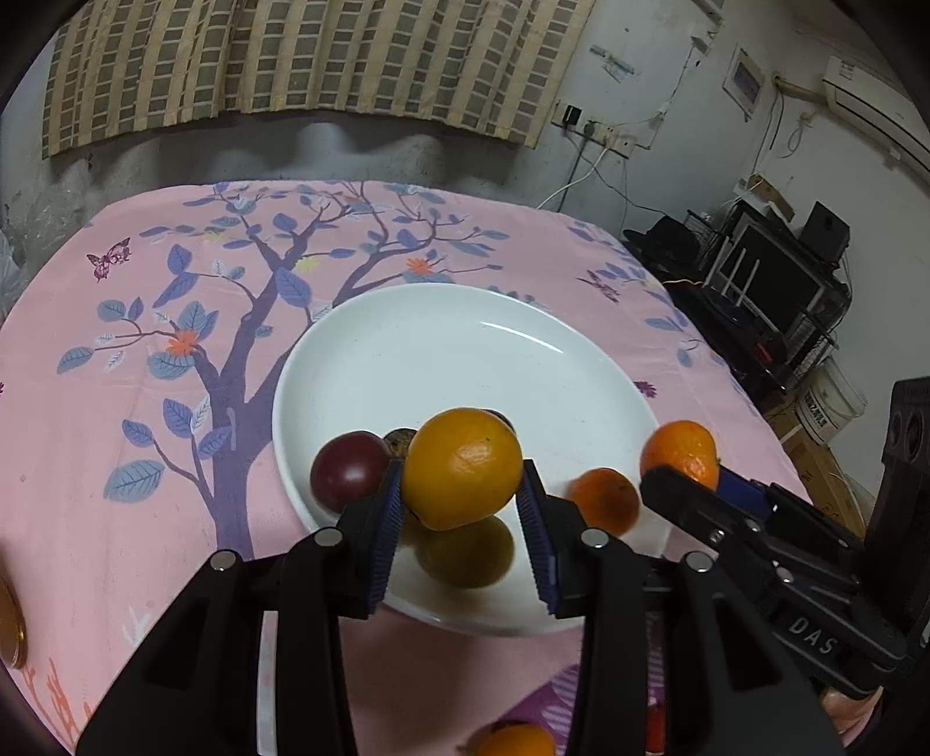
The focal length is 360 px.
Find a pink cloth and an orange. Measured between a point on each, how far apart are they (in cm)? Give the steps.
Pink cloth: pixel (301, 256), depth ≈ 30.0 cm
Orange: pixel (463, 468), depth ≈ 10.0 cm
Difference in the image plane ≈ 20.8 cm
Depth difference = 30.0 - 10.0 = 20.0 cm
Straight-line distance = √(difference in the image plane² + depth difference²) = √(20.8² + 20.0²) = 28.9 cm
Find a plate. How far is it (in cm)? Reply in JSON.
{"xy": [399, 355], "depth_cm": 24.8}
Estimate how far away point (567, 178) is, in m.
0.980
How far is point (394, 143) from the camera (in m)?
0.778
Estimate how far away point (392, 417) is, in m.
0.216
